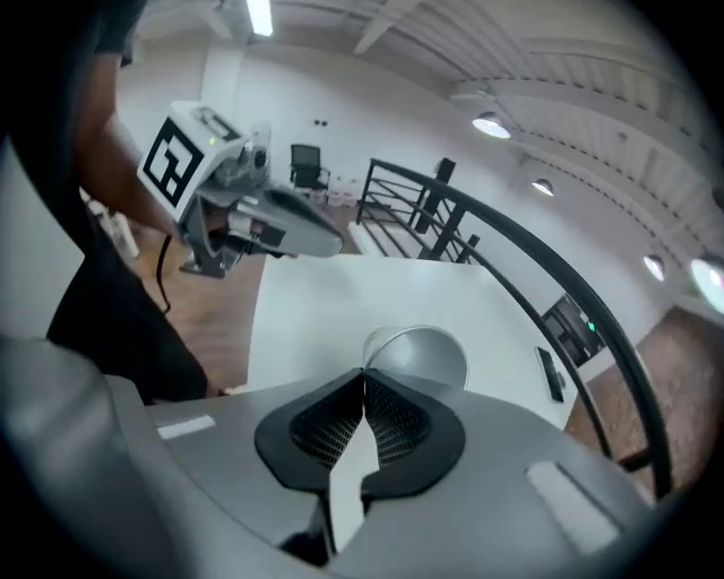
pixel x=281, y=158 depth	240.8 cm.
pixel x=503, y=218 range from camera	59.9 cm.
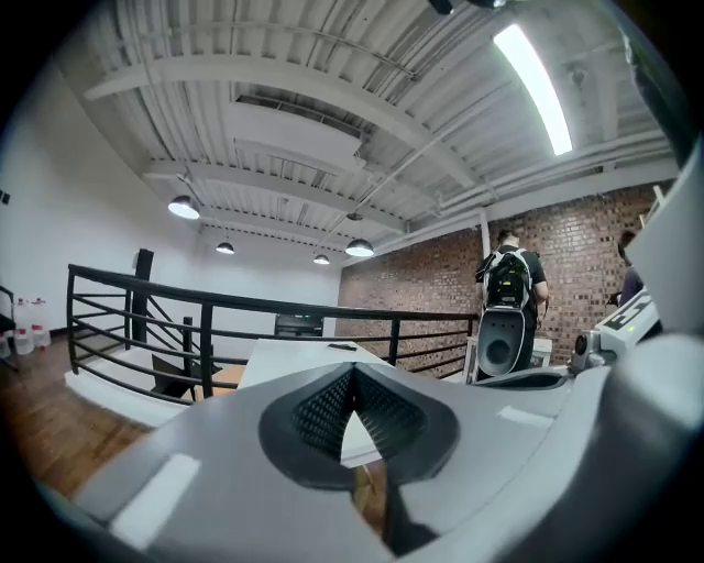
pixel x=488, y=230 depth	207.0 cm.
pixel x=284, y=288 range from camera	561.8 cm.
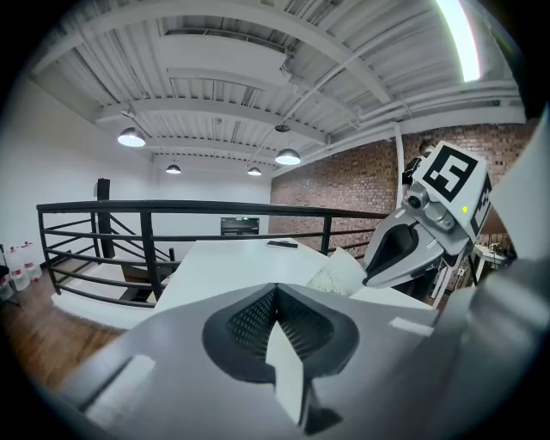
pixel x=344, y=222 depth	275.1 cm.
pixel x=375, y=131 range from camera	178.2 cm.
